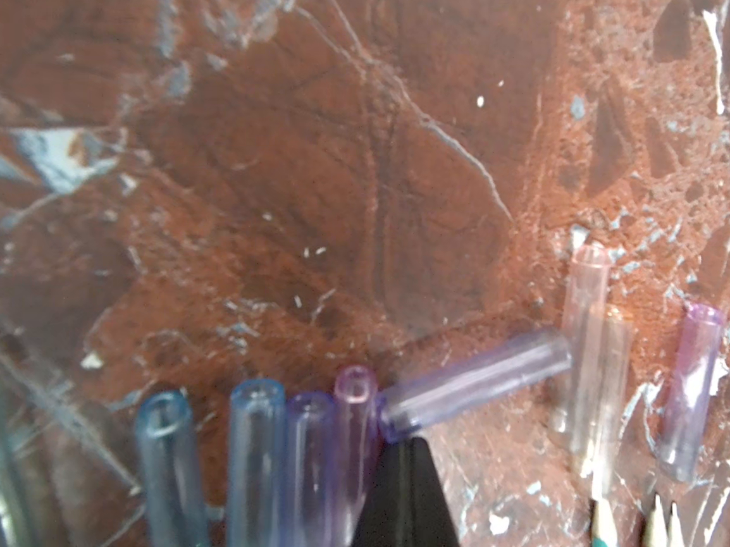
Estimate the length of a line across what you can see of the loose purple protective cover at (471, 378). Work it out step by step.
True span ≈ 1.0 cm
Edges: (464, 361), (482, 403)
Span in pixels = √((482 - 464)² + (403 - 361)²) = 46 px
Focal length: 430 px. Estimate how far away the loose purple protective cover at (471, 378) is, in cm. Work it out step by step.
Distance = focal length · true span / span in pixels = 430 · 1.0 / 46 = 9.3 cm
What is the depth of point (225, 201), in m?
0.078
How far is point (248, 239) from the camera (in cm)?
8.0
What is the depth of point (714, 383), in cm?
13.6
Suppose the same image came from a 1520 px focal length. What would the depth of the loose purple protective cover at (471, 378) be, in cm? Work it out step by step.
Distance = focal length · true span / span in pixels = 1520 · 1.0 / 46 = 33.0 cm
